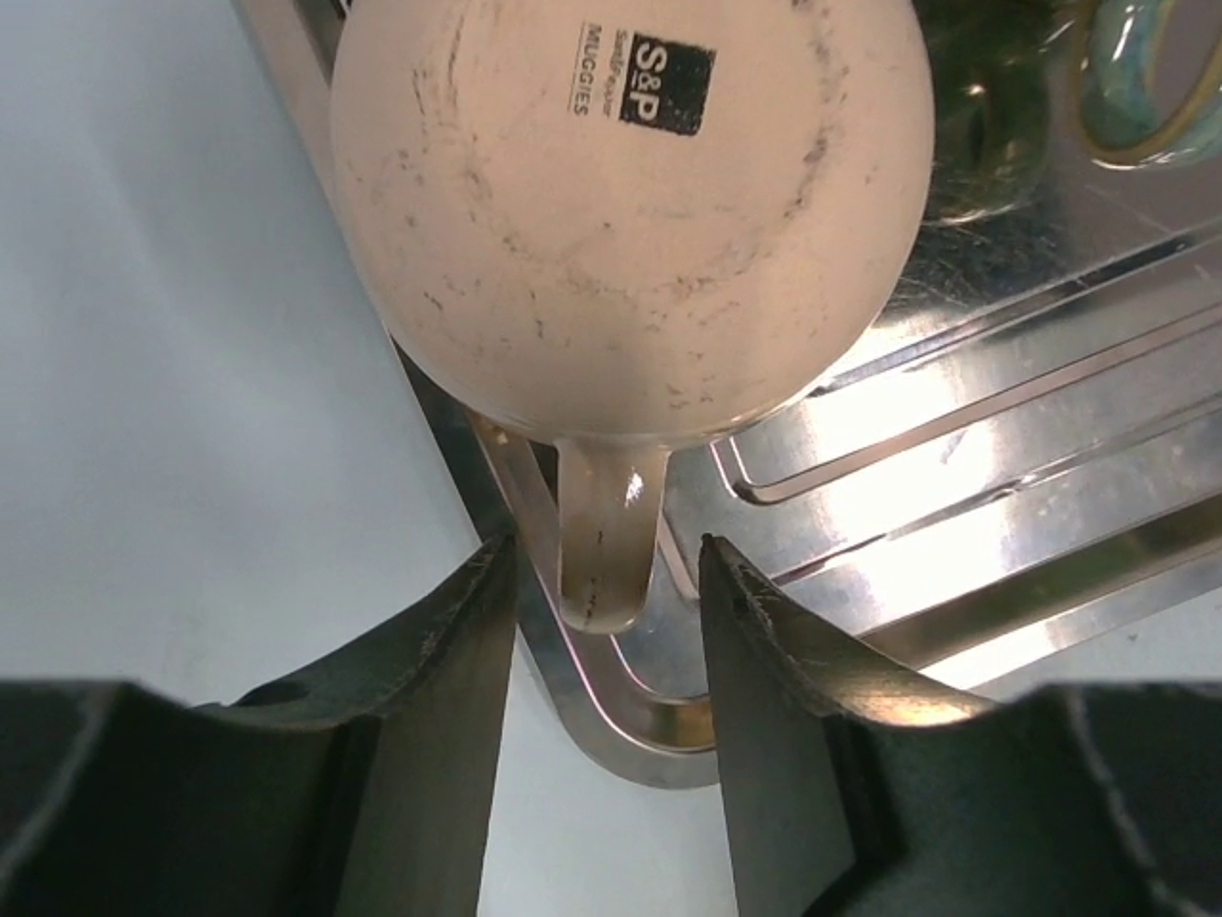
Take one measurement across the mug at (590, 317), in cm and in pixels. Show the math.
Physical size ≈ 7.1 cm
Opposite edges: (382, 317), (873, 317)
Size in the image = 873 − 382 = 491 px
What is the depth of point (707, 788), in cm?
20.8
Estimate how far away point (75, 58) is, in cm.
16.8
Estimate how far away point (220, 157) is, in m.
0.174
